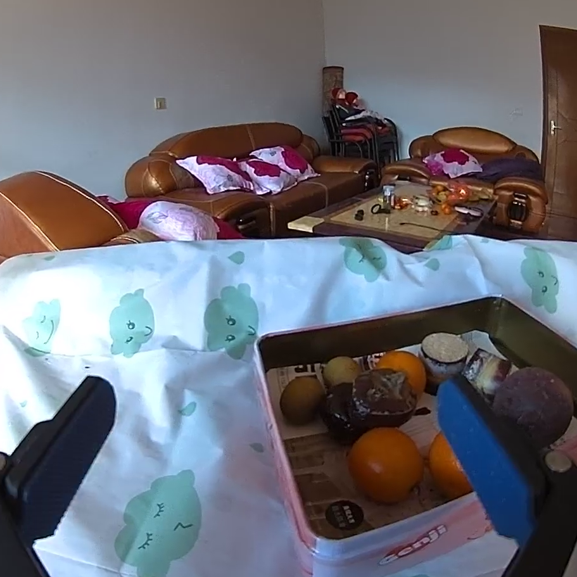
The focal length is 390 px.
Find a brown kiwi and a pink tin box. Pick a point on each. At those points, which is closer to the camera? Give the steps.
Brown kiwi: pixel (302, 400), depth ≈ 22.1 cm
Pink tin box: pixel (419, 546), depth ≈ 12.0 cm
Depths: 12.0 < 22.1
Answer: pink tin box
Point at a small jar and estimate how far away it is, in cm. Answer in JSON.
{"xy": [444, 353], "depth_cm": 23.3}
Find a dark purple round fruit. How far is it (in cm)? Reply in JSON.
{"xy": [533, 403], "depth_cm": 16.1}
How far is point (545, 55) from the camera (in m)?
2.867
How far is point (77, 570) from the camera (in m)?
0.122
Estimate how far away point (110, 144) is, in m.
2.409
